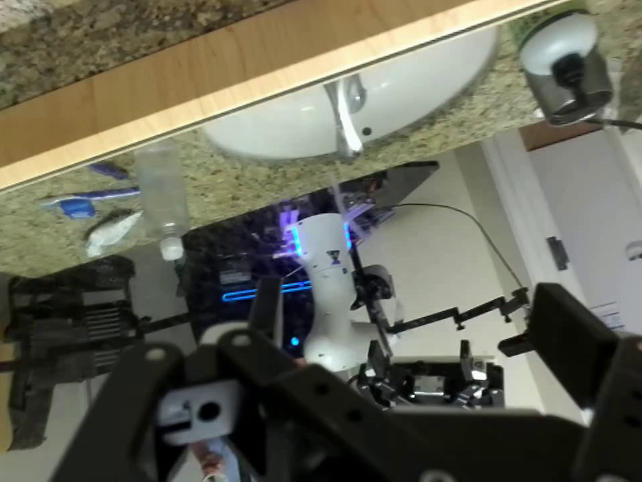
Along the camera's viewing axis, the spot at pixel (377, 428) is 0.08 meters out.
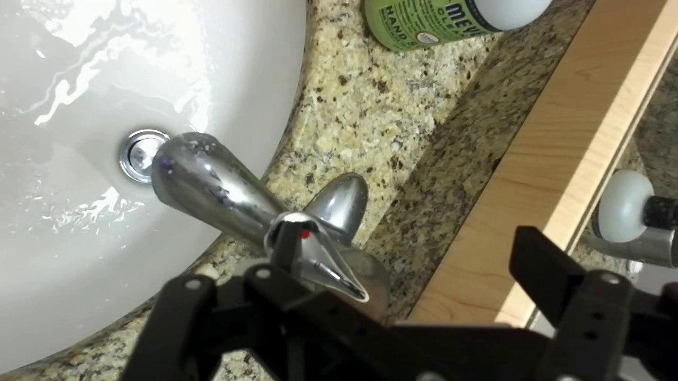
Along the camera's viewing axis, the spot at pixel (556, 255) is 0.13 meters out.
